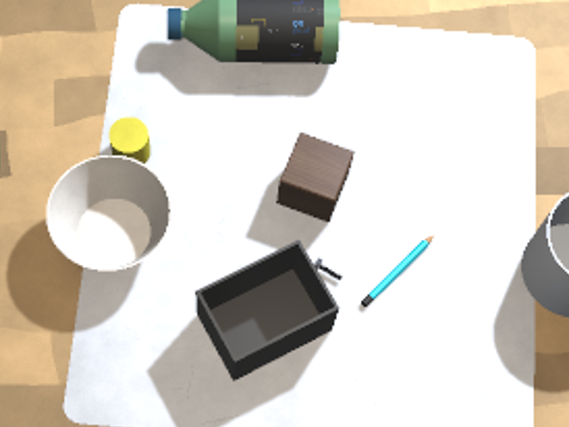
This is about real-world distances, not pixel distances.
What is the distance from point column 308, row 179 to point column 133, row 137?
16.5 centimeters.

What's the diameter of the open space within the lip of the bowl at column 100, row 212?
10.6 centimeters.

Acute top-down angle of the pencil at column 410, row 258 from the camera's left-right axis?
46°.

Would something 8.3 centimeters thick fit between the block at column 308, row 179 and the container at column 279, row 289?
No.

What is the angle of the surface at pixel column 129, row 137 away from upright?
89°.

